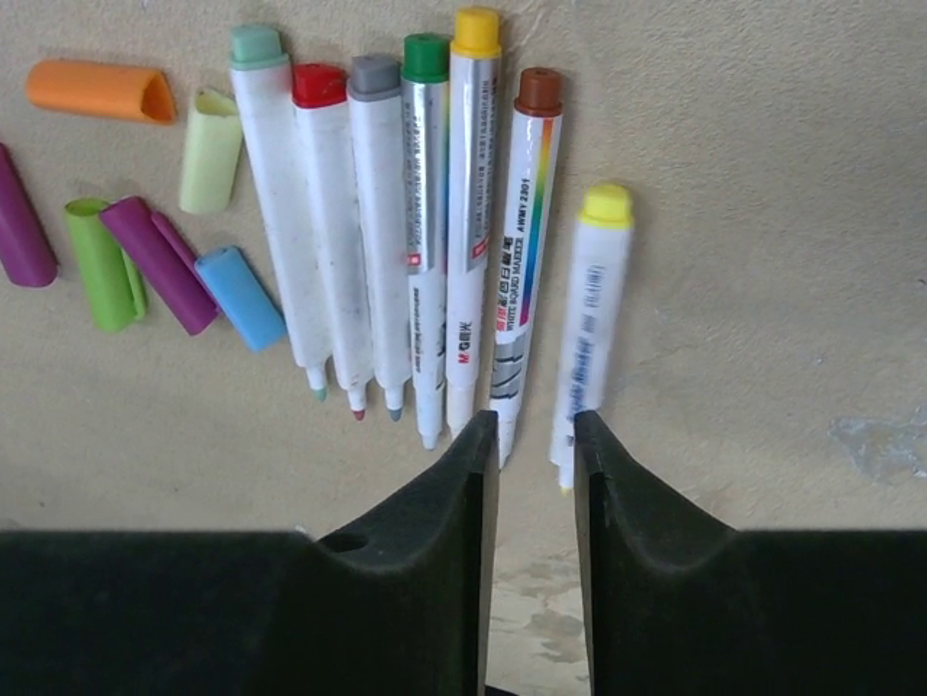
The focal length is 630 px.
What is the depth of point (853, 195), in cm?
14.2
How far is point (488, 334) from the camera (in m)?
0.18
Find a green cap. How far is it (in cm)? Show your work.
Location: (110, 279)
Endpoints: (84, 199), (126, 326)
Apparent size = √((126 - 84)² + (326 - 199)²) = 134 px
Actual size ≈ 4.0 cm
Distance = focal length × actual size / apparent size = 630 × 4.0 / 134 = 18.8 cm
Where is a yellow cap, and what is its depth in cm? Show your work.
Location: (606, 202)
Endpoints: (582, 205), (630, 205)
Apparent size = 630 - 582 = 48 px
Actual size ≈ 1.1 cm
Distance = focal length × actual size / apparent size = 630 × 1.1 / 48 = 14.4 cm
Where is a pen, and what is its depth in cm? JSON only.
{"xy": [538, 102], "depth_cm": 13.3}
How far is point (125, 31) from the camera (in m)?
0.14
